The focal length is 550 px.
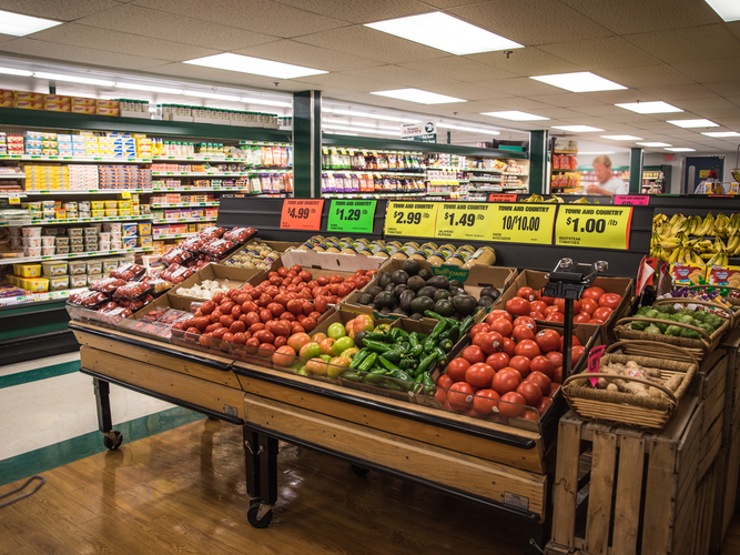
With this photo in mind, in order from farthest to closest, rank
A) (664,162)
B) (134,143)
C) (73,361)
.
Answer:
1. (664,162)
2. (134,143)
3. (73,361)

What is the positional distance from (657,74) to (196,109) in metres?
5.80

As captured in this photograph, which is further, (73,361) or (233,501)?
(73,361)

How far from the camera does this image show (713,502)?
7.93ft

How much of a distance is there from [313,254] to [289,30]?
2.18m

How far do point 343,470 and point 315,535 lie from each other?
0.70 m

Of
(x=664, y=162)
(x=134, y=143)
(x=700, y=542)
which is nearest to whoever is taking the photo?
(x=700, y=542)

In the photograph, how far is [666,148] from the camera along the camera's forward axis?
1971 centimetres

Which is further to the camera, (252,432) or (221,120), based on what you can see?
(221,120)

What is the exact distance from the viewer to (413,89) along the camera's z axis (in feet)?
25.6

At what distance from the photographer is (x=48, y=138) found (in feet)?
19.3

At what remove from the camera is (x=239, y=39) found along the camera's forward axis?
195 inches

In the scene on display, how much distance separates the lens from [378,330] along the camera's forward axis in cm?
270

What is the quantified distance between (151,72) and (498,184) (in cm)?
987

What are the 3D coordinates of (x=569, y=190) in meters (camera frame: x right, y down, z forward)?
(5.29, -2.31, 14.71)

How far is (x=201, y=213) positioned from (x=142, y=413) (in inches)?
173

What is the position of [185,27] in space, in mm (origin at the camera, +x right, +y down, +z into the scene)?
(-1527, -2073, 4546)

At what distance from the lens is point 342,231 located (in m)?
4.08

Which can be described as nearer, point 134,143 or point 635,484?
point 635,484

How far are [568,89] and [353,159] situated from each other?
3838 millimetres

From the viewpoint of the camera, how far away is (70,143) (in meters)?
6.11

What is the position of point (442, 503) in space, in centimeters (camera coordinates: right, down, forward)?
(38, 120, 294)

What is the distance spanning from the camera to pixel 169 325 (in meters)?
3.19
